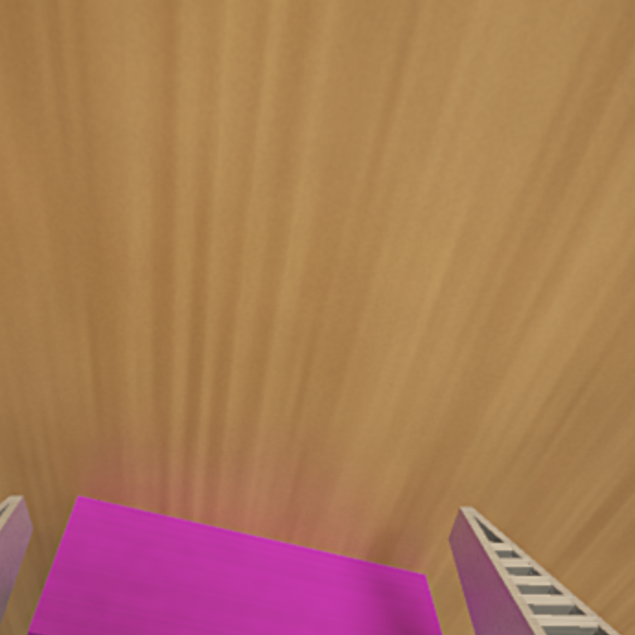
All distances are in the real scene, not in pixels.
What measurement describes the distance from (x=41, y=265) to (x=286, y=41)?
0.168 ft

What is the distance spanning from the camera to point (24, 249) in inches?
2.96

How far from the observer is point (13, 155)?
67 millimetres

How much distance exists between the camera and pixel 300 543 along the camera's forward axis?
0.407 feet

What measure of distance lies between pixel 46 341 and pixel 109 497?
0.045 meters

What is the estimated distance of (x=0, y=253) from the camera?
0.075 metres

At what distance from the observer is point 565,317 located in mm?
93

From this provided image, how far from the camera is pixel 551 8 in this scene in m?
0.067

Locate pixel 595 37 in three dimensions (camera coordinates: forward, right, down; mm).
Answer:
(69, 35, -35)

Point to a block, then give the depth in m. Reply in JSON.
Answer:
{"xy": [236, 634], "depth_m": 0.100}

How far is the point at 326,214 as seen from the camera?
7.8cm

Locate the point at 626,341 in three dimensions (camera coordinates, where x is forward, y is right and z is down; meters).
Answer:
(0.097, 0.054, 0.005)

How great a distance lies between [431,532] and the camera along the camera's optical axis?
0.411 feet
